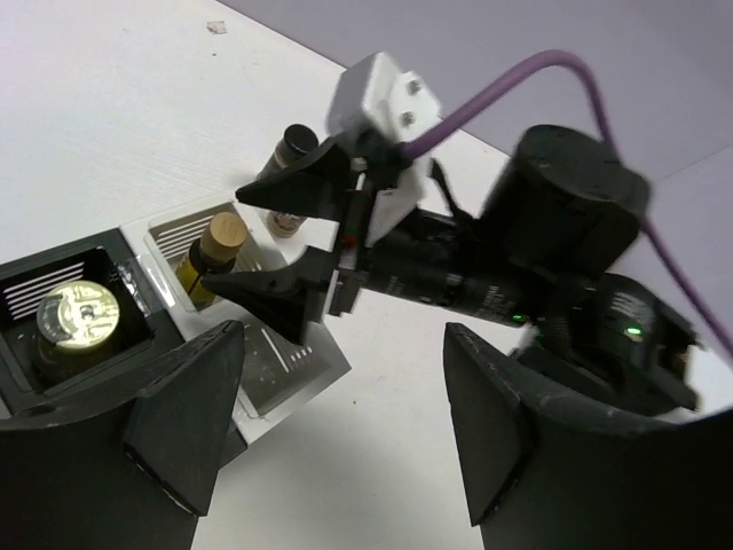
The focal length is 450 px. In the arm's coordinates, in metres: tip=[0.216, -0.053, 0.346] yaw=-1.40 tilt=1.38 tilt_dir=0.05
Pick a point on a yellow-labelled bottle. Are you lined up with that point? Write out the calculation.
Yellow-labelled bottle: at (212, 252)
Going straight down, the gripper lands at: (154, 437)
Gap right in the picture ≈ -0.010 m (as if seen from straight overhead; perspective puts the point's pixel right of the landing spot)
Gap up in the picture ≈ 0.111 m
Picture right, in the arm's axes = (cos(yaw), sin(yaw)) = (cos(-1.40), sin(-1.40)) = (0.170, -0.985)
Picture up, in the arm's axes = (-sin(yaw), cos(yaw)) = (0.985, 0.170)
Move = gap right · picture right + gap up · picture up = -0.010 · (0.170, -0.985) + 0.111 · (0.985, 0.170) = (0.108, 0.029) m
Goal = tip + move = (0.216, -0.053) + (0.108, 0.029) = (0.324, -0.024) m
Distance to move = √(0.108² + 0.029²) = 0.112 m
Lined up (within 0.02 m)? 0.112 ≥ 0.02, so no
